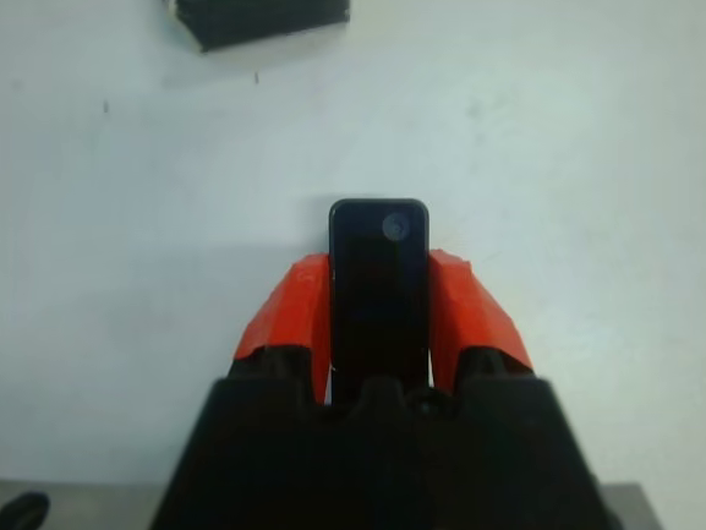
What is the true 3D distance from the surface at (605, 214) to the surface at (673, 455)? Report lengths in m.

0.084

Tell me the distance from the camera to the surface at (406, 371). Report lengths in m.

0.104

Let me know whether the surface at (673, 455) is farther from the camera than 0.053 m.

Yes

